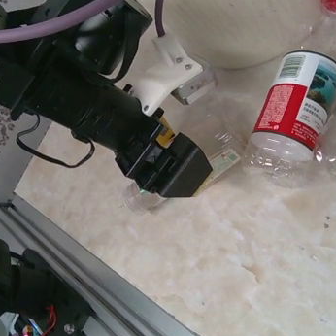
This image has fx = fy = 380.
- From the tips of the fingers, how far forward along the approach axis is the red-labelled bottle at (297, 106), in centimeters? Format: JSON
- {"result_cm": 28}
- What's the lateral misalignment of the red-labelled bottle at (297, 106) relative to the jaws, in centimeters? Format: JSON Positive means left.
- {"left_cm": -13}
